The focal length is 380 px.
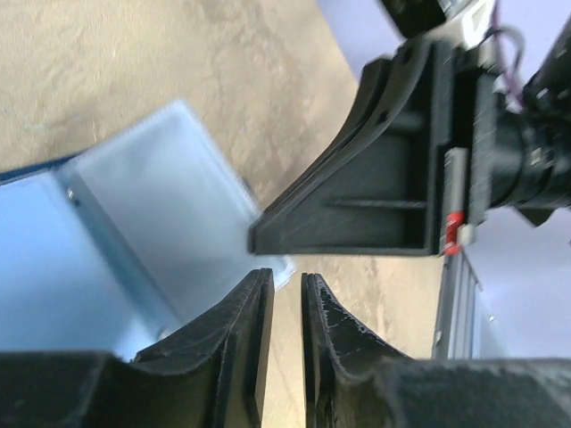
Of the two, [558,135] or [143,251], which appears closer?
[143,251]

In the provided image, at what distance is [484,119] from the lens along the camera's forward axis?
0.17 meters

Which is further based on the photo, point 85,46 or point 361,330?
point 85,46

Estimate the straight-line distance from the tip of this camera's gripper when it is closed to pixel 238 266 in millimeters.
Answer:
29

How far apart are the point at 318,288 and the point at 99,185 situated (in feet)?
0.33

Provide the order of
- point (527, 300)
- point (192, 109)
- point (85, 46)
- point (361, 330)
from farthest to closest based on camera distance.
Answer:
point (527, 300) → point (192, 109) → point (85, 46) → point (361, 330)

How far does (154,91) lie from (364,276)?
8.97 inches

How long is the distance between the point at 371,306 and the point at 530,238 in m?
0.32

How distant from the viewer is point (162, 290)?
0.17 meters

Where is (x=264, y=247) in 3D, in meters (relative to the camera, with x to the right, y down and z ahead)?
(-0.009, 0.014, 0.163)

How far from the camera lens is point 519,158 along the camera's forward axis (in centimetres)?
18.8

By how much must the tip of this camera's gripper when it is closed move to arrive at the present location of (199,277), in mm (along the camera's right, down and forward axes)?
(-37, 2, 18)

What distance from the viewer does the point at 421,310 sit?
1.390 ft

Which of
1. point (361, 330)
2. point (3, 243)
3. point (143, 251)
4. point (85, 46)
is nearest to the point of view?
point (361, 330)

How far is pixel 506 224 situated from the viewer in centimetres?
51.7

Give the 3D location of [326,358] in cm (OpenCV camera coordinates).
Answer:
(0.8, 2.7, 7.0)

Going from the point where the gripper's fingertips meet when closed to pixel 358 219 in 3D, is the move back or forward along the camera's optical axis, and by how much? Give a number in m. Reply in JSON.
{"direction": "forward", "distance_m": 0.024}

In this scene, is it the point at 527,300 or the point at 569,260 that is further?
the point at 527,300

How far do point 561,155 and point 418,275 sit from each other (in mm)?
265

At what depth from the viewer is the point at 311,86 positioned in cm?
35.0

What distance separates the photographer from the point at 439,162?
167 millimetres

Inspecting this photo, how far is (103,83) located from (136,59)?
2.7 cm

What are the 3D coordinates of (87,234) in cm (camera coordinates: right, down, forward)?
(-8.0, 0.9, 16.0)

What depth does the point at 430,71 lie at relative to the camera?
6.56 inches

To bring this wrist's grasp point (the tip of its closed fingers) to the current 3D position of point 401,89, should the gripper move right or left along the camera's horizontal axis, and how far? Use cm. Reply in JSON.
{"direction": "right", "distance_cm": 5.0}

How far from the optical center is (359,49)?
0.44m

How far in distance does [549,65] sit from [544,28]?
22.4 centimetres
